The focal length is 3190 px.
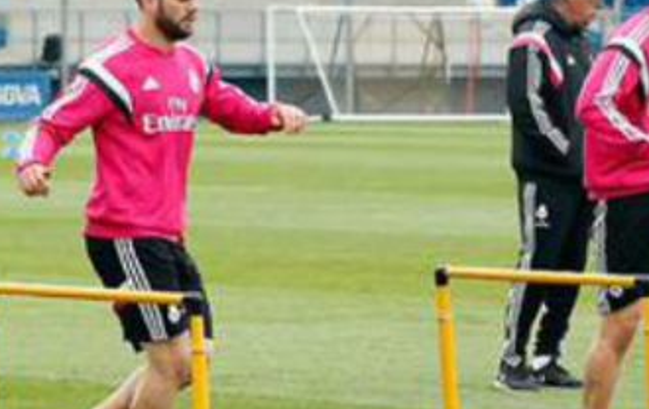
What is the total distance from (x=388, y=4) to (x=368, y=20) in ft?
15.2

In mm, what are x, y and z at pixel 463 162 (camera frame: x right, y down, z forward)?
(1729, -527, 39819)

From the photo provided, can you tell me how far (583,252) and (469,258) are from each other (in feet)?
26.0

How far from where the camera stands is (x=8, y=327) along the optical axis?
19.1m

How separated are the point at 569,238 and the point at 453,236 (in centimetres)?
1019

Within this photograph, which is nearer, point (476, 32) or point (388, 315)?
point (388, 315)

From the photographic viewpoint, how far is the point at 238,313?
1956 cm

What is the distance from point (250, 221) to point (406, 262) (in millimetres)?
4760

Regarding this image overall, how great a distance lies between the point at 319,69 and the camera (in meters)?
57.6

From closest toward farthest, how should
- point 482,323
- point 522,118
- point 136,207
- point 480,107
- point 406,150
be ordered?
point 136,207 → point 522,118 → point 482,323 → point 406,150 → point 480,107

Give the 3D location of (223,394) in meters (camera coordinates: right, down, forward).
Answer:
(-0.49, 0.92, 15.43)

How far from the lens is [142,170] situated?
11.5 meters

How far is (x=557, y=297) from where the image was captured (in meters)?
16.0

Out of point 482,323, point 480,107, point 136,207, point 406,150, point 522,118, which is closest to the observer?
point 136,207

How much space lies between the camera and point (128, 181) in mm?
11458

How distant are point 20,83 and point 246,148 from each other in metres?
12.3

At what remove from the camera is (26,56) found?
6002cm

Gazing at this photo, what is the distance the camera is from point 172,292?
37.4 feet

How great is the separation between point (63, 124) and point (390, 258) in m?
12.6

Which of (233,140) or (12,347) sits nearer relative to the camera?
(12,347)

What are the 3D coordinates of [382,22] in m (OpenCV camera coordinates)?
(1.11, -3.49, 61.34)

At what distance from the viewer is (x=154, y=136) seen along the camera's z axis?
11.4 meters

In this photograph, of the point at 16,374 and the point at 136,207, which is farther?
the point at 16,374
